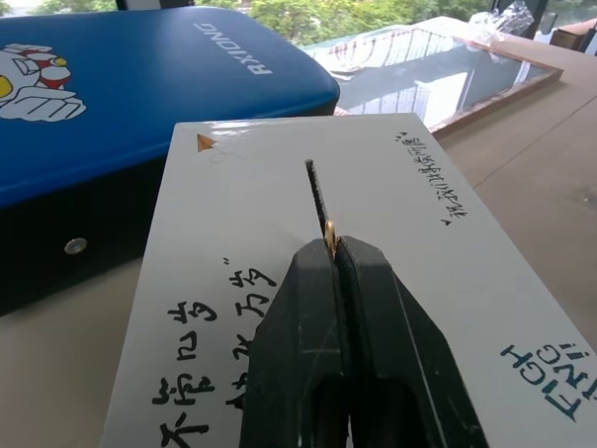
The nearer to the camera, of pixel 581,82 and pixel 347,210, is pixel 347,210.
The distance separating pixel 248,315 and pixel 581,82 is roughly 0.641 meters.
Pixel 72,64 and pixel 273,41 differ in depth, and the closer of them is pixel 72,64.
